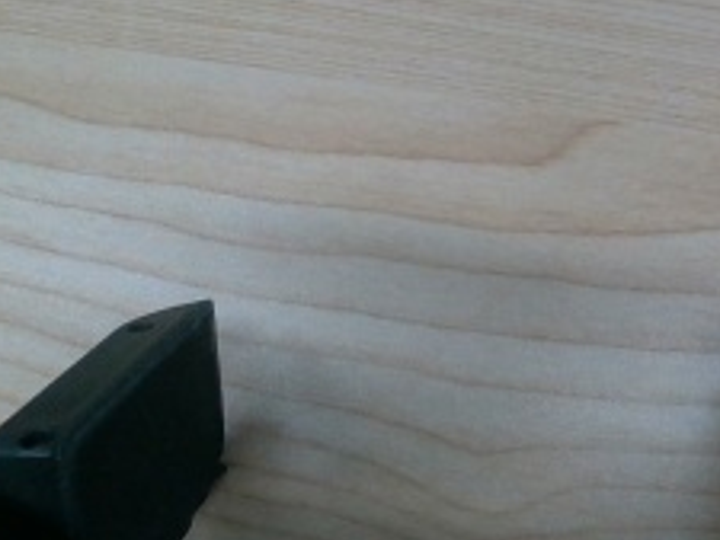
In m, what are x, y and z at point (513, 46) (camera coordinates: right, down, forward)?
(0.031, -0.045, 0.140)

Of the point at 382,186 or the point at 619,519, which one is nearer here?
the point at 619,519

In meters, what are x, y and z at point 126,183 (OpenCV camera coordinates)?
(-0.041, -0.015, 0.131)

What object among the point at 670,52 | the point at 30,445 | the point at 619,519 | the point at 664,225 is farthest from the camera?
the point at 670,52

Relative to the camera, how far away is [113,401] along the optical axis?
2.68 inches

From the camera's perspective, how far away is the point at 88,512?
2.48 inches

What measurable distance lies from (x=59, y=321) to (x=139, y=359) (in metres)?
0.049

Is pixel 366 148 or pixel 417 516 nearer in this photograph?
pixel 417 516

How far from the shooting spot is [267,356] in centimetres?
11.0

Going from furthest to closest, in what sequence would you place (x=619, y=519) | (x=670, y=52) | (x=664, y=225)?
(x=670, y=52)
(x=664, y=225)
(x=619, y=519)

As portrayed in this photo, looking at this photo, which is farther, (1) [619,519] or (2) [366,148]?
(2) [366,148]

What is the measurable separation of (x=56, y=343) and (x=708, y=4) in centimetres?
14.1

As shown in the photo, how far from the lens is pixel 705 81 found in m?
0.131

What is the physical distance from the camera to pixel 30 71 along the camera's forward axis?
14.8 centimetres

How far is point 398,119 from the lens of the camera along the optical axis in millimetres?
133

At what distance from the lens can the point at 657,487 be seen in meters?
0.094

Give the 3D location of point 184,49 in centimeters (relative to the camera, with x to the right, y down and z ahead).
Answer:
(-3.5, -4.4, 14.8)

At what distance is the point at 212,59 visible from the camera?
145mm

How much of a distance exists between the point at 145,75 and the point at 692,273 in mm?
110

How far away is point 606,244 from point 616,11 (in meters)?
0.058

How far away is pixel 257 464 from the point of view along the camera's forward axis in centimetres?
10.2
